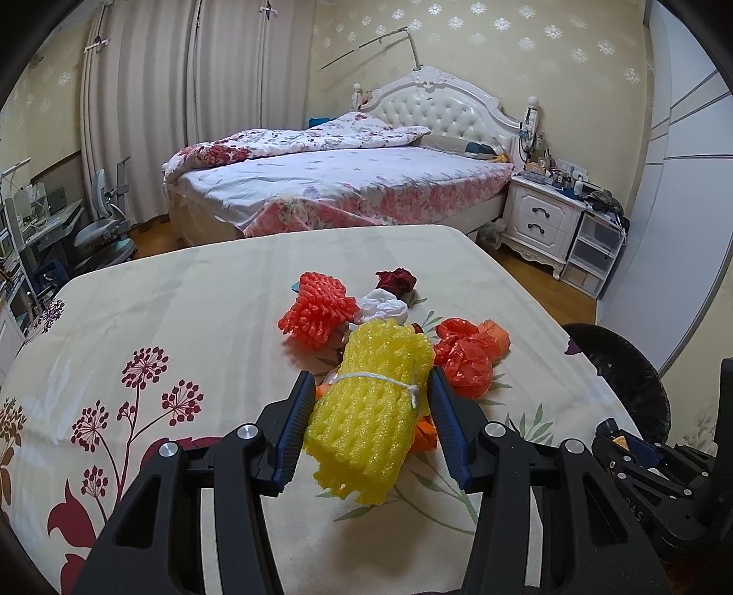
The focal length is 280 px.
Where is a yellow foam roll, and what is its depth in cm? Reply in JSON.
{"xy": [360, 435], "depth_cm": 9.2}
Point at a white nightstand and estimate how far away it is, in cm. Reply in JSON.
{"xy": [540, 218], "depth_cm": 149.8}
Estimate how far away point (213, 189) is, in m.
0.782
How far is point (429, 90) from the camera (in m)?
1.853
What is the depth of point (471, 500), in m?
0.137
